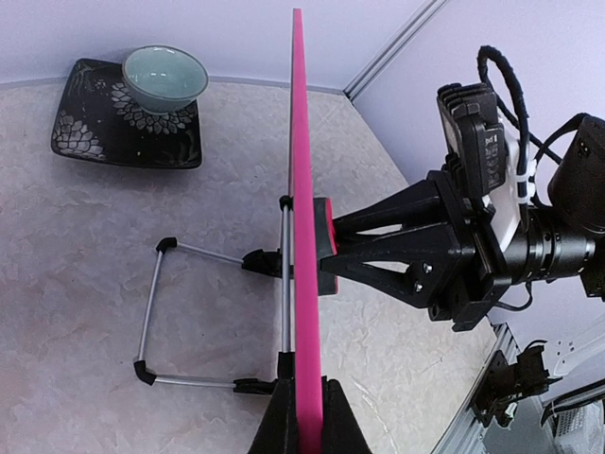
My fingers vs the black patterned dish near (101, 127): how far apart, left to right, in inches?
Left: 10.0 in

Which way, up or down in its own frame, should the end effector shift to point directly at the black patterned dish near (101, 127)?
Up

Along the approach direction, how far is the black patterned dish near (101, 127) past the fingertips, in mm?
About 312 mm

